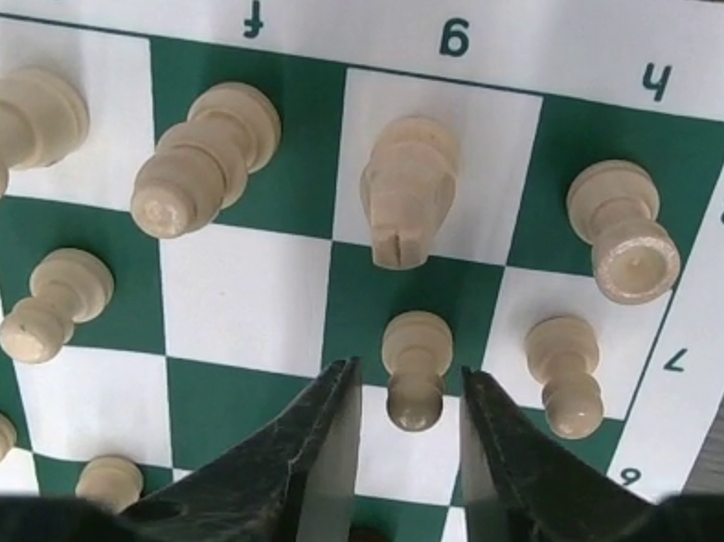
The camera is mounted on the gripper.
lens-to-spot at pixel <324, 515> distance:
0.115 metres.
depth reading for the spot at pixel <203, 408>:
0.179 metres.
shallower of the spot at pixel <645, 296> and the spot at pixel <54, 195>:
The spot at pixel <645, 296>.
